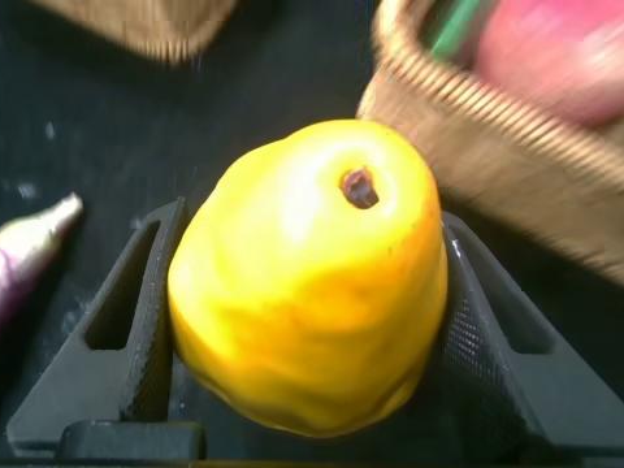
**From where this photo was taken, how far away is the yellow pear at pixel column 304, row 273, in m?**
About 0.078 m from the camera.

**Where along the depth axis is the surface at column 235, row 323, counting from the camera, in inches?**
The surface at column 235, row 323 sits about 3.4 in away.

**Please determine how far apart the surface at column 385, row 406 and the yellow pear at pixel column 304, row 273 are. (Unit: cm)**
Looks like 4.7 cm.

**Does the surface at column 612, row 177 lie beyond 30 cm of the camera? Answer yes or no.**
No

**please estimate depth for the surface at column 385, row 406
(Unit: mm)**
Around 104 mm.

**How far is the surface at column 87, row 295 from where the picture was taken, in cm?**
19.6 cm.

